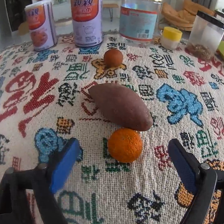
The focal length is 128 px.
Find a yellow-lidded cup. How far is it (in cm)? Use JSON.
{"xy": [171, 37], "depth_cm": 24.1}
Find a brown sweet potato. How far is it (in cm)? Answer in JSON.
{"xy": [121, 109], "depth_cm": 11.6}
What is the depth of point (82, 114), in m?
0.142
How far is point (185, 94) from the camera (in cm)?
17.6
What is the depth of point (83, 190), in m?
0.092
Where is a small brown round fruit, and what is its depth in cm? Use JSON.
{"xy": [113, 58], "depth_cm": 18.5}
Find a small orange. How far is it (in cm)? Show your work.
Position in the image: (125, 146)
Opposite edges: (108, 140), (142, 151)
Span in pixels = √((142 − 108)² + (151 − 140)²) = 36 px
Actual span ≈ 3.1 cm
Distance = focal length × actual span / span in pixels = 128 × 3.1 / 36 = 11.0 cm
